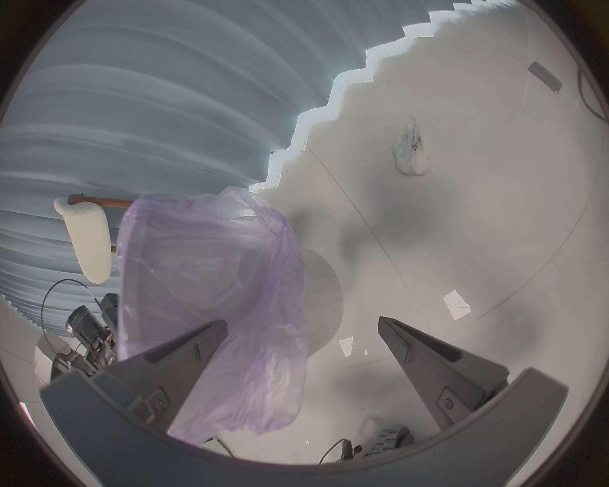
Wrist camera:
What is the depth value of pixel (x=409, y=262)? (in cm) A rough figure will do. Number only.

32

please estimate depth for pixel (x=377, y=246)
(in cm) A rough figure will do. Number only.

37

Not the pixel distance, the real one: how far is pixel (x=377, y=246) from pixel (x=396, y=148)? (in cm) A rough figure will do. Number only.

24

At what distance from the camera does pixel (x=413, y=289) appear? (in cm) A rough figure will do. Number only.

30

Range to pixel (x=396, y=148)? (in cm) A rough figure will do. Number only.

32

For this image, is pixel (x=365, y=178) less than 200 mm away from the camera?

no

